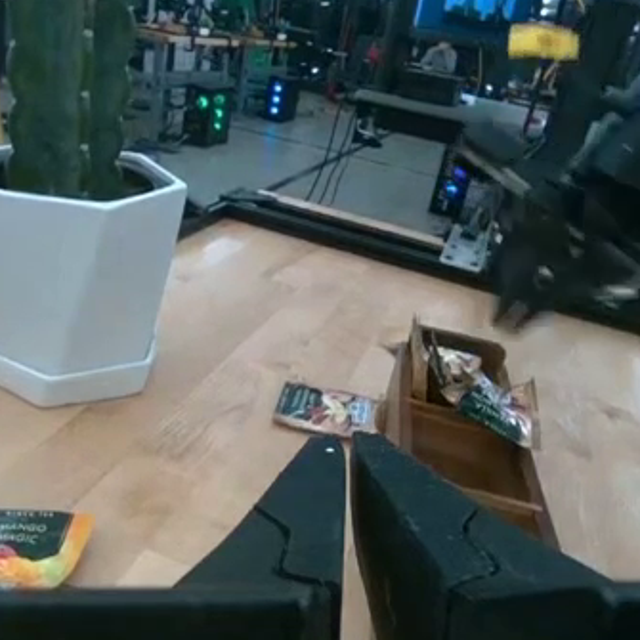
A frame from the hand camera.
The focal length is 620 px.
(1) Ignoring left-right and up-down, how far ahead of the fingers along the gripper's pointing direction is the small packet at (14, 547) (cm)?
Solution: 13.7
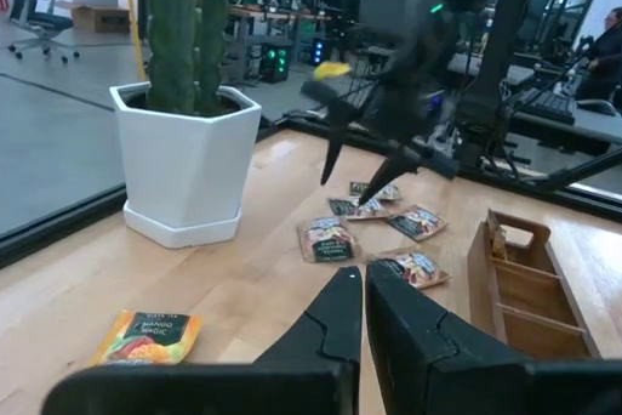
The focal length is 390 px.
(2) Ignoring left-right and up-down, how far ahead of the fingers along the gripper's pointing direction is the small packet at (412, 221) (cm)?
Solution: 39.1
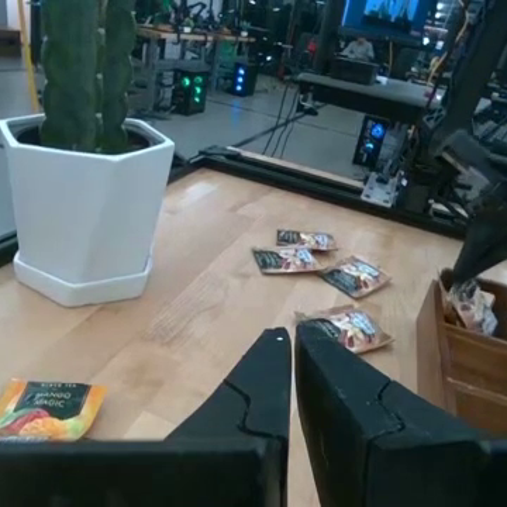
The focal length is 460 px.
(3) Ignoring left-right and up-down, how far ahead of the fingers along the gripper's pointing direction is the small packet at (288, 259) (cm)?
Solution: 41.1
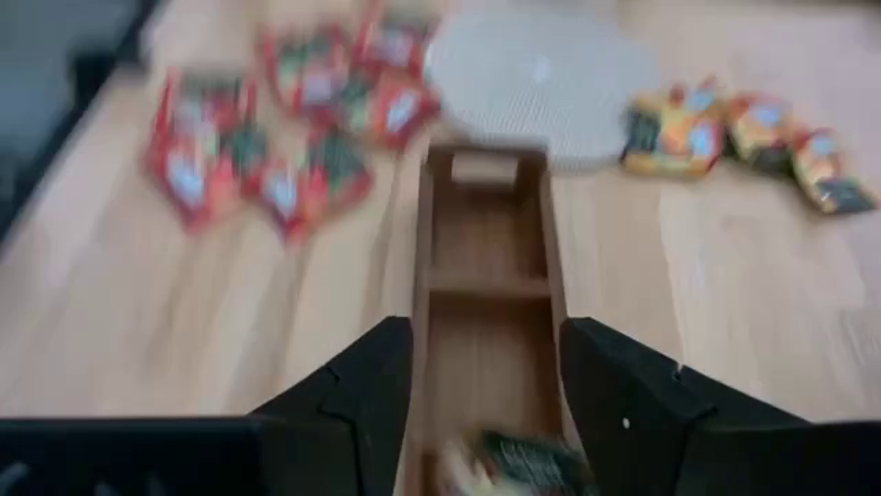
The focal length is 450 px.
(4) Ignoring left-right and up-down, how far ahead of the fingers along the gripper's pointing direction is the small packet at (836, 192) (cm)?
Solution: 23.6
